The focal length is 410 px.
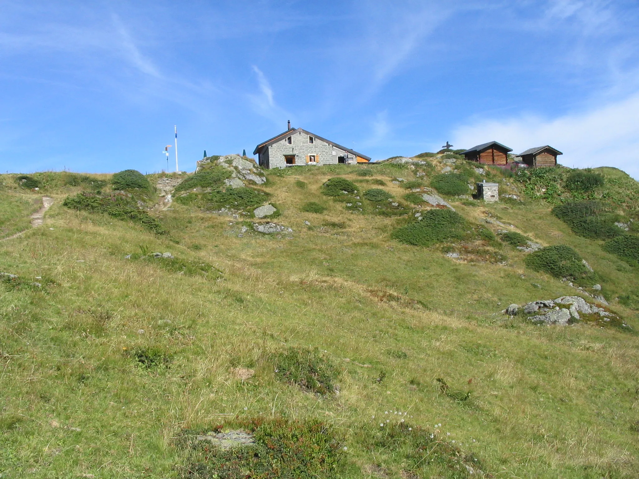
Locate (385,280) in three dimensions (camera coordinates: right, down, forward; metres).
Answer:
(4.80, 2.97, 30.00)

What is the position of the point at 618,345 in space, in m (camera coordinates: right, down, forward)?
(14.30, 5.08, 19.64)

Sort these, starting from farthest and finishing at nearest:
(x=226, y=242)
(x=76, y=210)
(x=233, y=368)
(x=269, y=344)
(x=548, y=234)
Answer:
(x=548, y=234) → (x=226, y=242) → (x=76, y=210) → (x=269, y=344) → (x=233, y=368)

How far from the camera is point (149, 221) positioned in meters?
31.7

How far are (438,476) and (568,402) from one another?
8841 millimetres

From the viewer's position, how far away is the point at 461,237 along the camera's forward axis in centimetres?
3900

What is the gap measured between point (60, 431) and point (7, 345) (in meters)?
2.89

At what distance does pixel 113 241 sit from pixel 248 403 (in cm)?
1755

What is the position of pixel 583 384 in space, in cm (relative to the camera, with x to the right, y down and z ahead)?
(906, 497, 1411)

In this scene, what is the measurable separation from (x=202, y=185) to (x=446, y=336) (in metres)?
36.4

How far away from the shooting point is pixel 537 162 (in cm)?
6638

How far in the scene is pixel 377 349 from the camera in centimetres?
1323

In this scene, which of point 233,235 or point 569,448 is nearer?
point 569,448

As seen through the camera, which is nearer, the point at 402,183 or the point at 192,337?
the point at 192,337

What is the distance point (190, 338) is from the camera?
9.88 meters

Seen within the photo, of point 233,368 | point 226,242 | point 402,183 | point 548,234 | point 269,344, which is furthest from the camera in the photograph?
point 402,183

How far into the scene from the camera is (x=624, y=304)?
3228 centimetres

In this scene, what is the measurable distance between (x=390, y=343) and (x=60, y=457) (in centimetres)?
1109

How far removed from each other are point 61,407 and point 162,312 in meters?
4.86

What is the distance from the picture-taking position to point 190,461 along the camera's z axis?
5398mm

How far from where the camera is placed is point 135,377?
25.1ft

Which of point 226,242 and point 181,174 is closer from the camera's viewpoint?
point 226,242

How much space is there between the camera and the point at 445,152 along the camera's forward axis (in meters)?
76.3
